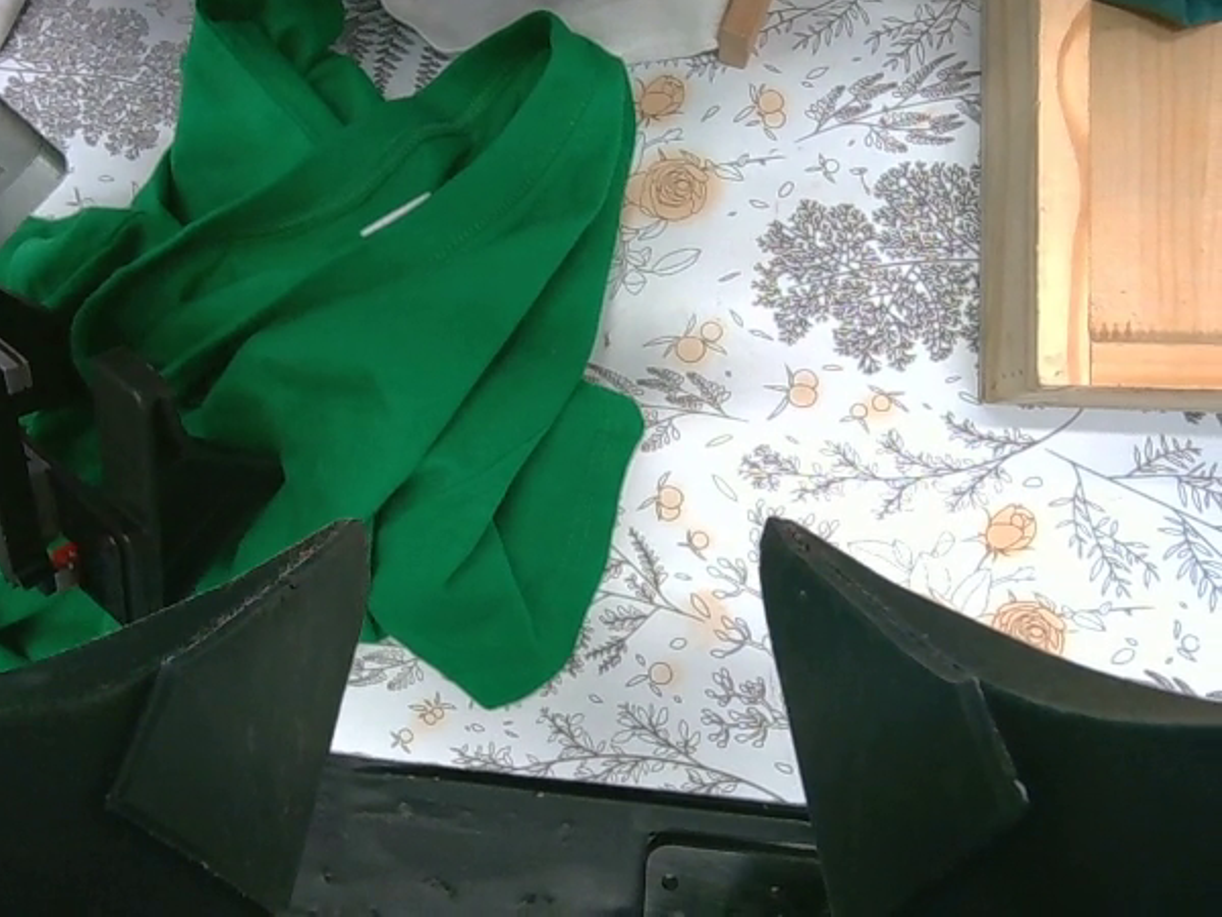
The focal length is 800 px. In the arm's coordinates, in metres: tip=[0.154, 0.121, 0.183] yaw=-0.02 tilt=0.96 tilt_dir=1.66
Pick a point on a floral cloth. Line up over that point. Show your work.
Floral cloth: at (789, 331)
Where the gripper would land: (635, 518)
Offset right in the image ≈ 0.062 m
Offset up in the image ≈ 0.074 m
Image right, in the arm's axes = (cos(yaw), sin(yaw)) = (cos(-0.02), sin(-0.02)) = (1.000, -0.020)
Image up, in the arm's axes = (-sin(yaw), cos(yaw)) = (0.020, 1.000)
Move = offset right * image right + offset up * image up = 0.062 * (1.000, -0.020) + 0.074 * (0.020, 1.000) = (0.063, 0.073) m
Target = tip + move = (0.154, 0.121) + (0.063, 0.073) = (0.217, 0.194) m
Distance to move = sqrt(0.063^2 + 0.073^2) = 0.096 m
Already lined up (within 0.02 m)? 0.096 >= 0.02, so no
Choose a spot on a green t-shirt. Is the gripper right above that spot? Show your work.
Green t-shirt: at (404, 357)
Where the gripper would land: (635, 518)
Offset right in the image ≈ -0.072 m
Offset up in the image ≈ 0.055 m
Image right, in the arm's axes = (cos(yaw), sin(yaw)) = (cos(-0.02), sin(-0.02)) = (1.000, -0.020)
Image up, in the arm's axes = (-sin(yaw), cos(yaw)) = (0.020, 1.000)
Move = offset right * image right + offset up * image up = -0.072 * (1.000, -0.020) + 0.055 * (0.020, 1.000) = (-0.071, 0.056) m
Target = tip + move = (0.154, 0.121) + (-0.071, 0.056) = (0.083, 0.177) m
Distance to move = sqrt((-0.071)^2 + 0.056^2) = 0.090 m
Lined up (within 0.02 m)? 0.090 >= 0.02, so no
